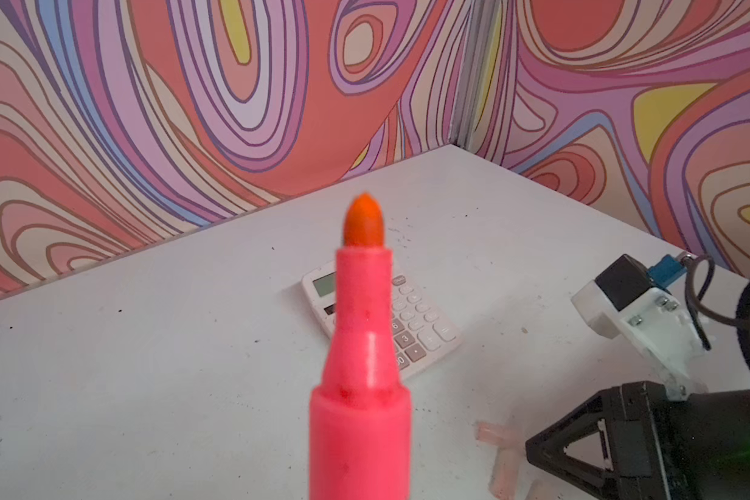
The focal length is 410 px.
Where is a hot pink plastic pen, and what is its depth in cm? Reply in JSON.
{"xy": [359, 407], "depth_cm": 5.5}
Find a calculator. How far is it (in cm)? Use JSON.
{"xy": [428, 336], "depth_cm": 41.2}
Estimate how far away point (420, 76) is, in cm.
72.8
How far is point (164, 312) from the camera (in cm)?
44.8
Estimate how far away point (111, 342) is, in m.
0.413
